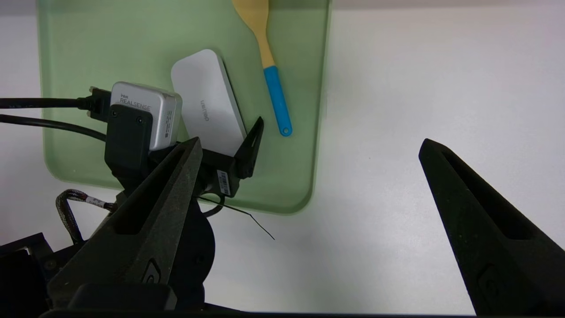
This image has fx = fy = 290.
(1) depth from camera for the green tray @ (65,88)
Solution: 39.0cm.
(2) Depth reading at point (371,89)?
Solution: 30.5cm.
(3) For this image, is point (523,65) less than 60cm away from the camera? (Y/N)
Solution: Y.
